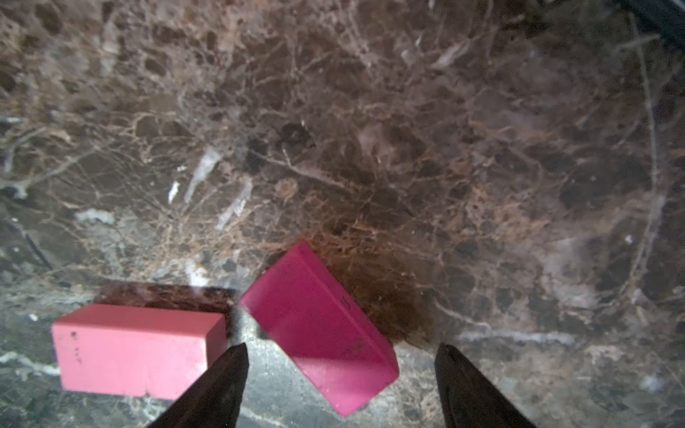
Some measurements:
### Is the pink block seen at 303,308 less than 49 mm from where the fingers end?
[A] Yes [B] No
A

